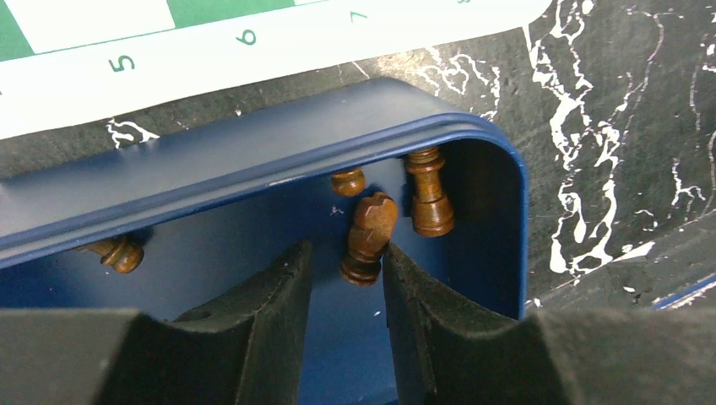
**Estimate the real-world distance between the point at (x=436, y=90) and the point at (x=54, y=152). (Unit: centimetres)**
13.2 centimetres

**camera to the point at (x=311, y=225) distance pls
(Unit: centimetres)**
15.0 centimetres

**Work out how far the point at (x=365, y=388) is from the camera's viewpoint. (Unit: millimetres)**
207 millimetres

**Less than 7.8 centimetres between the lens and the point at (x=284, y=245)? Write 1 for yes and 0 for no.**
0

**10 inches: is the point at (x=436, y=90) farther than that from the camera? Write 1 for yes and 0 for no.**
0

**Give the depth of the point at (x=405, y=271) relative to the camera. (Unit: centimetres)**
10.6 centimetres

